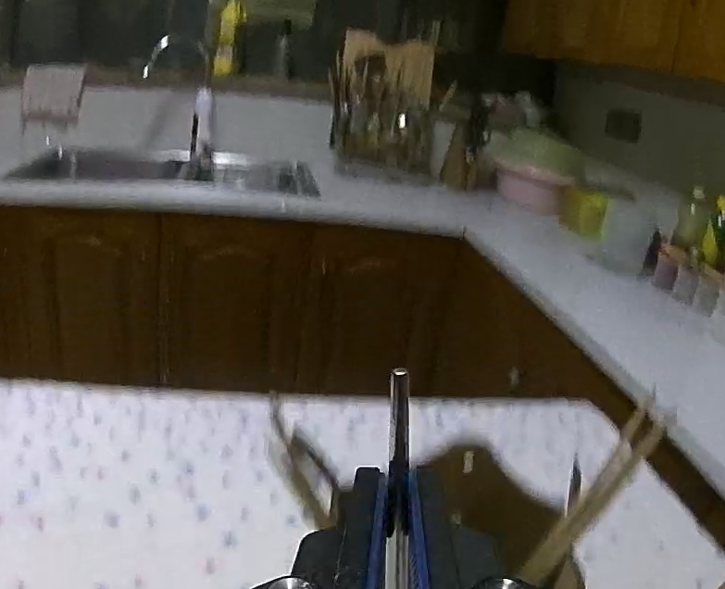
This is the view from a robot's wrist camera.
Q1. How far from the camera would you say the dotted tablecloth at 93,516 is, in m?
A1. Approximately 0.42 m.

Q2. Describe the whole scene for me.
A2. A gripper holds a thin, shiny metal item over a table with a pale, speckled cover, and some wooden sticks or utensils stand near the jaws. Behind it is a kitchen with brown wooden cabinets and a light countertop that turns a corner. A sink with a curved tap is on the left, and a crowded utensil holder, tubs and bottles sit further right.

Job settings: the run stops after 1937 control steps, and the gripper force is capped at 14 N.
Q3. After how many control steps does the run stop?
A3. The run stops after 1937 control steps.

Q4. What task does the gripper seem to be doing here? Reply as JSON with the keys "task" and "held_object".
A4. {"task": "handling a thin metal utensil above a table in a kitchen", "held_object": "thin, shiny metal rod-like item"}

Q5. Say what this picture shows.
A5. It is a slightly blurry view of a kitchen from behind a dark gripper that is holding a slim metal item above a speckled tabletop.

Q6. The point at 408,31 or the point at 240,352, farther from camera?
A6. The point at 408,31.

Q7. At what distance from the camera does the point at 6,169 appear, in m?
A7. Approximately 1.27 m.

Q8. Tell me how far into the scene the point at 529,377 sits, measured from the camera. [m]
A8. Approximately 0.98 m.

